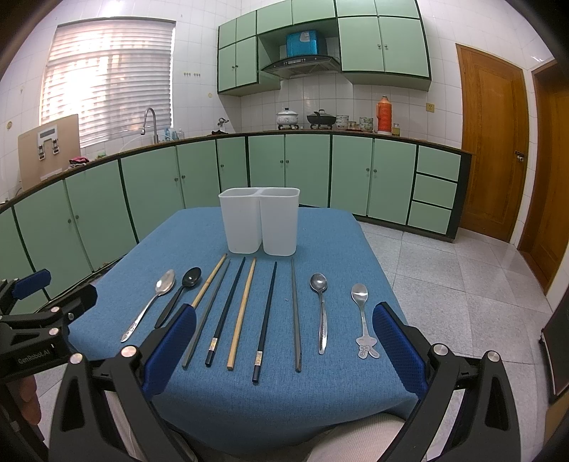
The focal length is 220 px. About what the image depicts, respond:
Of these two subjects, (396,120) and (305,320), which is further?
(396,120)

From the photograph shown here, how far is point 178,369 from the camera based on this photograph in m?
0.20

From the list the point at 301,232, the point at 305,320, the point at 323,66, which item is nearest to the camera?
the point at 305,320

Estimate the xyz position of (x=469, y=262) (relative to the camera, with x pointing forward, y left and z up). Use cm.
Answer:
(122.2, -142.2, -15.6)

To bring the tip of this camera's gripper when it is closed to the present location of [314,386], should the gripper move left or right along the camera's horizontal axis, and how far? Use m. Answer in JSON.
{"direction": "right", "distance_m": 0.031}

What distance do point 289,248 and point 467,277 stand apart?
4.581 feet

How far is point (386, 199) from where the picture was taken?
1.66 metres

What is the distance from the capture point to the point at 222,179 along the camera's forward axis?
6.553 ft

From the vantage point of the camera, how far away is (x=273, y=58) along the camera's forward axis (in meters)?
1.89

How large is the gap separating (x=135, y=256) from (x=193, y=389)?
0.37 m

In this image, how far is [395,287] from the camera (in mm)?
1078

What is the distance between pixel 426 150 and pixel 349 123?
0.72 meters

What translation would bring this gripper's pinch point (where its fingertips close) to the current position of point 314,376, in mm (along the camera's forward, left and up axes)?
(74, -31, -109)

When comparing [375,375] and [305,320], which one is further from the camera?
[305,320]

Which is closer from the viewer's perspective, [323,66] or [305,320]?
[305,320]

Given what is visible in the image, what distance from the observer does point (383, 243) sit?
1513 millimetres

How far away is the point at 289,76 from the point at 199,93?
1.05 m

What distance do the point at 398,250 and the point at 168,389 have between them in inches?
61.71

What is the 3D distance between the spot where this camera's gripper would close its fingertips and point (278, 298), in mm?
198

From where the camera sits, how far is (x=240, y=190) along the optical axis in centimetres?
43.9

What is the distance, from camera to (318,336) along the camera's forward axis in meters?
0.26

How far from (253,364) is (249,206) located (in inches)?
10.51

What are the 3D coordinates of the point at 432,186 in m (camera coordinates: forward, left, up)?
(1.388, -1.165, 0.441)

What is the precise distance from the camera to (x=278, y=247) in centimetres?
42.0

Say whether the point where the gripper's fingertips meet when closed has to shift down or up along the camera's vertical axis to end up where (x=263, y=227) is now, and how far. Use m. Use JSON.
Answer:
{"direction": "up", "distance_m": 0.064}

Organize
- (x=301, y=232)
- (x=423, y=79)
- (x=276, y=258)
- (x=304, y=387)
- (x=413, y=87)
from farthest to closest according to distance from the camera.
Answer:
(x=413, y=87), (x=423, y=79), (x=301, y=232), (x=276, y=258), (x=304, y=387)

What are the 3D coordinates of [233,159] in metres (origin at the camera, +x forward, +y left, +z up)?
(2.059, 0.512, 0.840)
